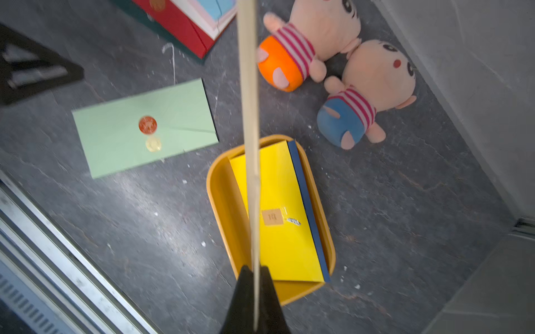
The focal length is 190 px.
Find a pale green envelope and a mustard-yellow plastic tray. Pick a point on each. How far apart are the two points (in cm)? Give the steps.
Pale green envelope: at (112, 137), depth ~ 32.1 cm
Mustard-yellow plastic tray: at (221, 186), depth ~ 33.0 cm
Offset across the image ~ 20.1 cm
Depth offset = 33.0 - 32.1 = 0.9 cm
Distance = sqrt(offset across the image**2 + depth offset**2) = sqrt(20.1**2 + 0.9**2) = 20.1 cm
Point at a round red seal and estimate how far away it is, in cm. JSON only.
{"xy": [147, 122], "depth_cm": 32.8}
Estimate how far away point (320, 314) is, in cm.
37.5
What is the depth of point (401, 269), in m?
0.40
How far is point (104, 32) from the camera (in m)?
0.32
